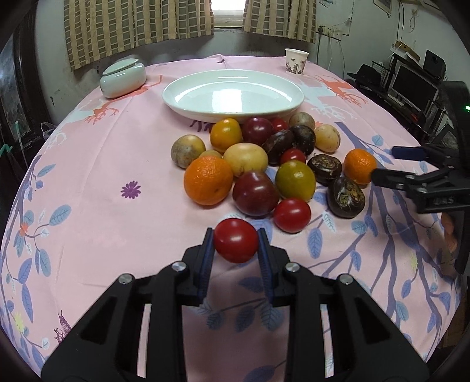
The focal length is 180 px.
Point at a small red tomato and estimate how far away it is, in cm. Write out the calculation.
Location: (235, 238)
Endpoints: (213, 240), (258, 240)
Span in pixels = 258 - 213 = 45 px
True span ≈ 2.7 cm
Depth = focal length × true span / span in pixels = 180 × 2.7 / 45 = 10.8 cm
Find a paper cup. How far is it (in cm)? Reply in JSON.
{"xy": [296, 58], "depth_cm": 40.6}
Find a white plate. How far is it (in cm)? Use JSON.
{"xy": [213, 96], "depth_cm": 31.3}
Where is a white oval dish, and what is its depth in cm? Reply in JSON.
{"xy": [124, 76], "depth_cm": 32.8}
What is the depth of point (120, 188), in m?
0.178
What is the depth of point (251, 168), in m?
0.168
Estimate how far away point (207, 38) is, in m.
0.791
